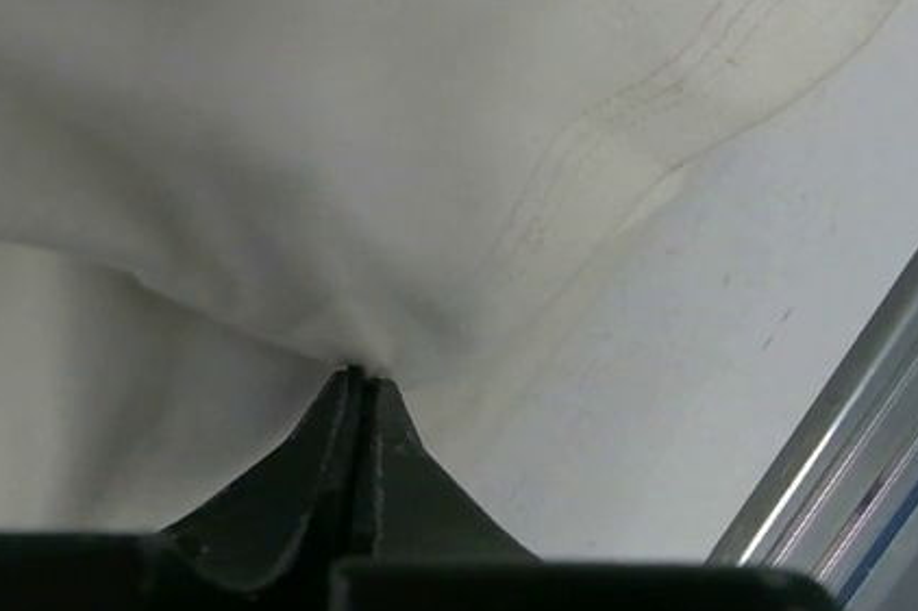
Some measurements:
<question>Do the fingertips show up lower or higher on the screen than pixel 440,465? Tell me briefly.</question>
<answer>In the camera image, the fingertips appear higher than pixel 440,465.</answer>
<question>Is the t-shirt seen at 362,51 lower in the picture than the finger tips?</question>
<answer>No.</answer>
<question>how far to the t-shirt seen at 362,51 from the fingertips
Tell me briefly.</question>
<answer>Distance from the claw tips to the t-shirt seen at 362,51 is estimated at 58 millimeters.</answer>
